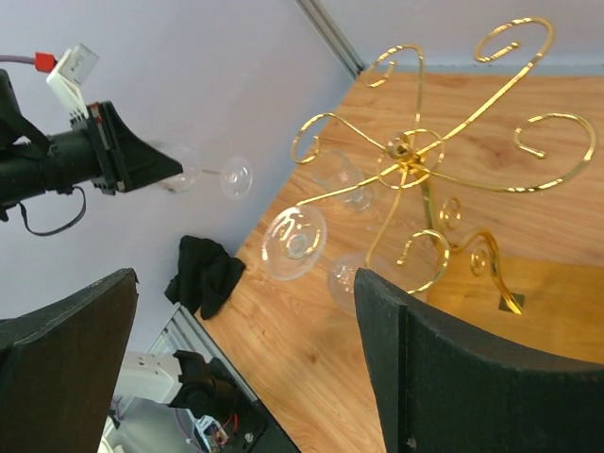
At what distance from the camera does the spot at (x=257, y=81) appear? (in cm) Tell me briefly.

The camera is 89.7 cm from the spot at (x=257, y=81).

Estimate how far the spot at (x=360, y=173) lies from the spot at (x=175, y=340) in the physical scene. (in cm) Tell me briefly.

Around 55.9 cm.

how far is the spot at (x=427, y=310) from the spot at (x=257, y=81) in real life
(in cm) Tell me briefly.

approx 87.3 cm

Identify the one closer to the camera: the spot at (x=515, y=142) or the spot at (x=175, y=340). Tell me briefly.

The spot at (x=515, y=142) is closer.

